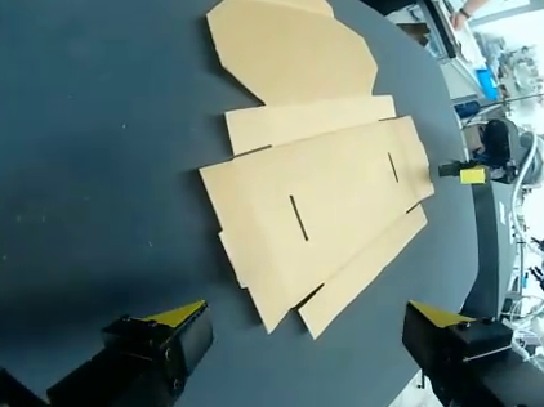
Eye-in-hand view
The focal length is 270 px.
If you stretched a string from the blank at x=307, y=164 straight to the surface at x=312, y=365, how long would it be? 20.3 centimetres
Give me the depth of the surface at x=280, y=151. 24.6 centimetres
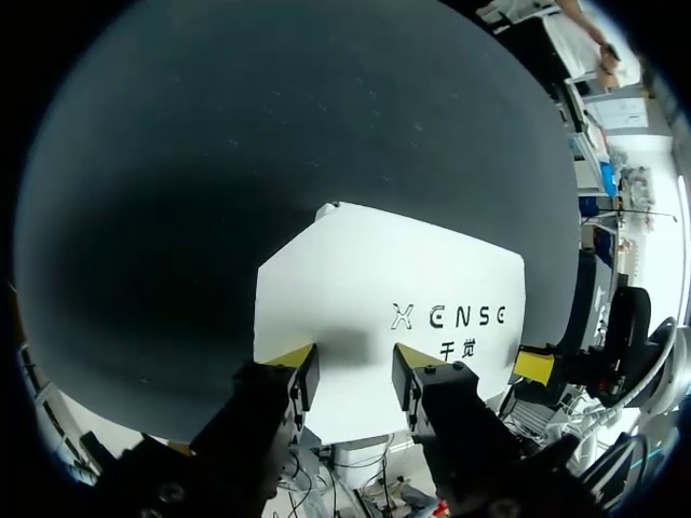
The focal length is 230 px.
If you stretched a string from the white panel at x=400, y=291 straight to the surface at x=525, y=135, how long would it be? 35.5 centimetres
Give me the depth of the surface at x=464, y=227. 20.4 centimetres
